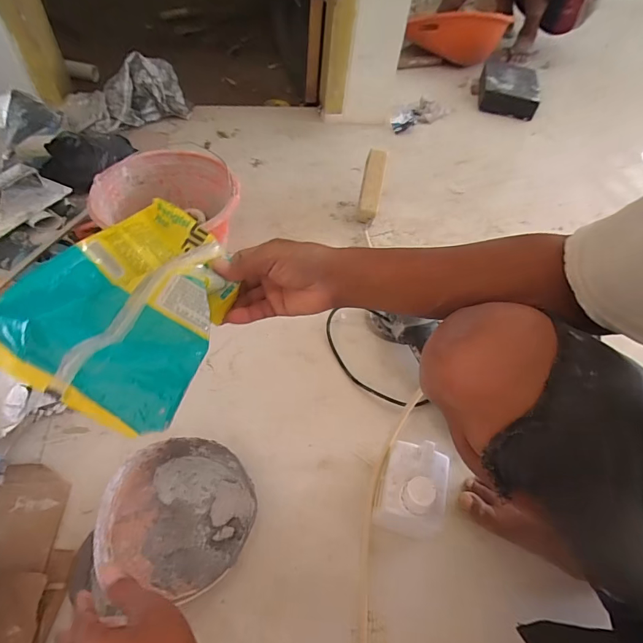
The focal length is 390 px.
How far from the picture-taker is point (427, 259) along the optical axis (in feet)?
1.212

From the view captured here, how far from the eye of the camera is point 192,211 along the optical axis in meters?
0.847

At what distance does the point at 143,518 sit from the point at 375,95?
1.329 meters

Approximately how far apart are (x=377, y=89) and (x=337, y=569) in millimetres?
1346

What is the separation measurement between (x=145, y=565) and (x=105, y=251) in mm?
382

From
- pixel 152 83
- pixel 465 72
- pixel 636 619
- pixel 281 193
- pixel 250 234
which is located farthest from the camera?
pixel 465 72

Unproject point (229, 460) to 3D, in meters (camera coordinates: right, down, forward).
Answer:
(-0.129, 0.195, 0.547)

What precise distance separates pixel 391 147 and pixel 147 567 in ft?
3.892

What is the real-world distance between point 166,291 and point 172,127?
1.071 meters

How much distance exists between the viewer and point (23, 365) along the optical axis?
0.957 ft

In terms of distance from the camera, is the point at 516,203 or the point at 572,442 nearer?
the point at 572,442

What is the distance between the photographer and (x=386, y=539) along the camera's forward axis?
53.4 centimetres

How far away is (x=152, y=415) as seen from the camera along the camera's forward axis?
0.316 metres

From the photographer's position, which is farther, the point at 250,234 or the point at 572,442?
the point at 250,234

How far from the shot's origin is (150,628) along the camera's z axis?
314 millimetres

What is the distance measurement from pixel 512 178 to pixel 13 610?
138.0cm

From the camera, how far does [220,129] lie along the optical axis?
4.010 feet

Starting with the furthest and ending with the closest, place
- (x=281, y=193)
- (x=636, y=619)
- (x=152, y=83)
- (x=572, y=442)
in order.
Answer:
(x=152, y=83), (x=281, y=193), (x=636, y=619), (x=572, y=442)

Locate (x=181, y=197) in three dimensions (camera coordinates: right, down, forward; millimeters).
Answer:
(-300, -265, 834)

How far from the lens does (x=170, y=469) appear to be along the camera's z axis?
0.546 m

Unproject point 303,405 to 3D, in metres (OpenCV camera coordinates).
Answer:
(-0.030, 0.140, 0.652)

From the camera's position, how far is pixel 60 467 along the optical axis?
0.544m

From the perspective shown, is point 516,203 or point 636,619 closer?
point 636,619
